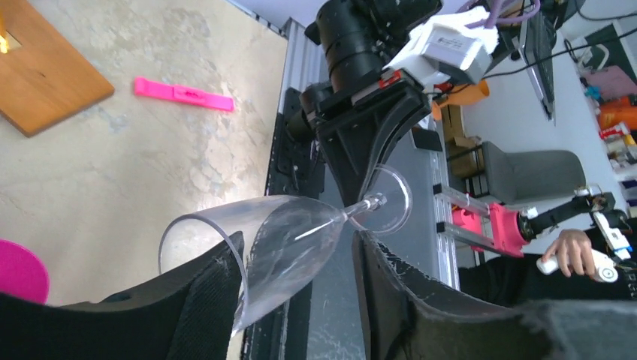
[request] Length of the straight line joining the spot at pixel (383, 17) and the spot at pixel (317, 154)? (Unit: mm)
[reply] It's about 394 mm.
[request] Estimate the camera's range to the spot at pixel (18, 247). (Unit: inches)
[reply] Close to 9.4 in.
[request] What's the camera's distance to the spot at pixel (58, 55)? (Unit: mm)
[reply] It's about 422 mm away.
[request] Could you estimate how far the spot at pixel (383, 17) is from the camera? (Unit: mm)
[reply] It's about 300 mm away.
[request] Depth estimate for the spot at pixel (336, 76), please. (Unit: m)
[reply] The depth is 0.309 m.
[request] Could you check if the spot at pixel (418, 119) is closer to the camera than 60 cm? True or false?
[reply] true
